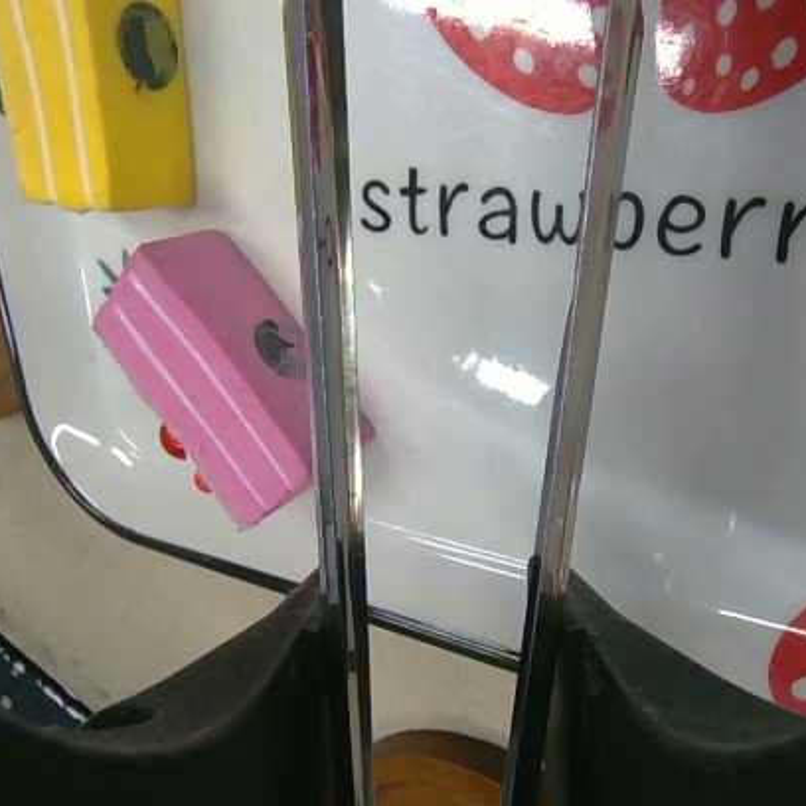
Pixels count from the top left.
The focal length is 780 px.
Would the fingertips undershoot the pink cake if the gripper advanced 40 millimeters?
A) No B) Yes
B)
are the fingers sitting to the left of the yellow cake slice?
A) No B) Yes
A)
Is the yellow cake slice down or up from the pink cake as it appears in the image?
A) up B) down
A)
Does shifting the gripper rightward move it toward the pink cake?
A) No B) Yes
A)
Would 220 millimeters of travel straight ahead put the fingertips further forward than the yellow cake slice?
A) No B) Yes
B)
